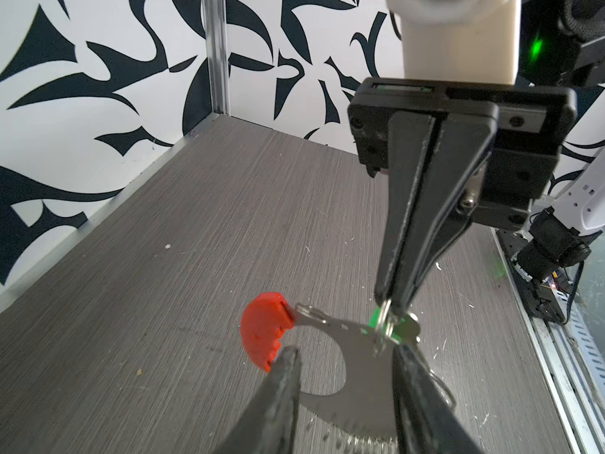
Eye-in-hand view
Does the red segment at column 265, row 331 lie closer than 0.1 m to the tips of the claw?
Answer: Yes.
